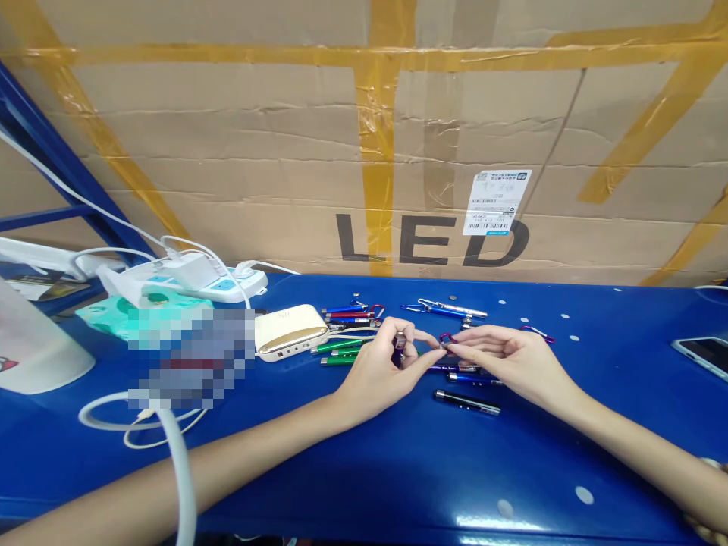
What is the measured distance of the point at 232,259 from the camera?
1.687 feet

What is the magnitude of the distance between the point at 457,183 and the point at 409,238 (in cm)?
13.4

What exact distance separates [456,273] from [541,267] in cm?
15.4

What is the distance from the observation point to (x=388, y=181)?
0.353 meters

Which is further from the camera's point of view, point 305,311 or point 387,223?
point 387,223

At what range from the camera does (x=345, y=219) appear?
415 mm

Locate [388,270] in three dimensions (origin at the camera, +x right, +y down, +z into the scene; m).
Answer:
(0.051, -0.007, 0.475)

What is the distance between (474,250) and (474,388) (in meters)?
0.290

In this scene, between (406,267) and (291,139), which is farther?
(406,267)

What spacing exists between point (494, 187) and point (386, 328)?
1.005 ft

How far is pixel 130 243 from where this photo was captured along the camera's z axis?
0.503 metres

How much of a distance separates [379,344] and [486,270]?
329 millimetres

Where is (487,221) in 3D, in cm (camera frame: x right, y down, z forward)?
(20.4, -11.2, 37.0)

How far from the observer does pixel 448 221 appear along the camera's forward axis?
38.1 cm

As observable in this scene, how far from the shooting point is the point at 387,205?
0.383 m

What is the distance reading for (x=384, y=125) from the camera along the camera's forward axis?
0.300 m

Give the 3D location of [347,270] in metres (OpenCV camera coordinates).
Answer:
(-0.031, -0.008, 0.493)

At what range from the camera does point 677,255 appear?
357 millimetres

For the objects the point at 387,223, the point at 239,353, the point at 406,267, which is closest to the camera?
the point at 239,353

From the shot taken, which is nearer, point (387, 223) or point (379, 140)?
point (379, 140)

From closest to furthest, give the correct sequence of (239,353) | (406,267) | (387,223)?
(239,353)
(387,223)
(406,267)

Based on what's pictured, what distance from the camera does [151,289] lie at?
41.0 centimetres

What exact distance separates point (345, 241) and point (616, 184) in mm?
422
